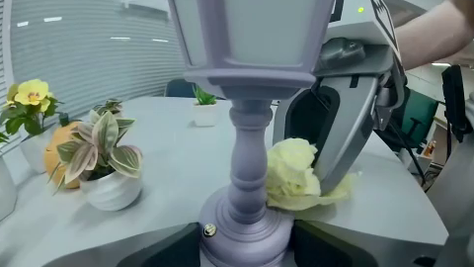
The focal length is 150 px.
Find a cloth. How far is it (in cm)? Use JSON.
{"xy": [295, 176], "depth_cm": 9.0}
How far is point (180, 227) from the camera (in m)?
0.076
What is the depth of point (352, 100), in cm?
9.4
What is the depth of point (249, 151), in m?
0.065
